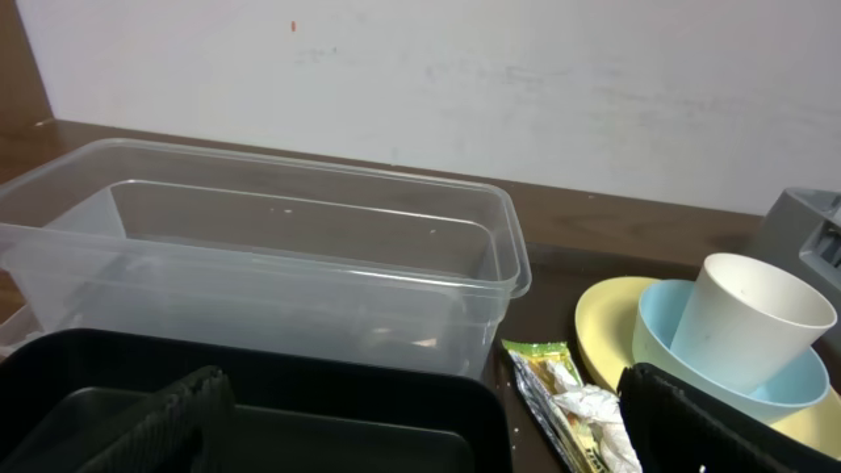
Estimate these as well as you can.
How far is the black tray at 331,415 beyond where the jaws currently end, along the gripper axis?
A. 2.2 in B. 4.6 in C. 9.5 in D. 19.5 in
B. 4.6 in
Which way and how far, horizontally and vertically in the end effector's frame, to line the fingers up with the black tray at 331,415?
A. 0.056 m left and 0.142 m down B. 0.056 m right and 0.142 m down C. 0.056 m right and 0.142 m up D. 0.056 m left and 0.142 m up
A. 0.056 m left and 0.142 m down
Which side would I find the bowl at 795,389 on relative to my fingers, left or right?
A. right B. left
A. right
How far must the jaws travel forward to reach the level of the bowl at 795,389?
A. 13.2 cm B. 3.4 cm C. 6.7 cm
A. 13.2 cm
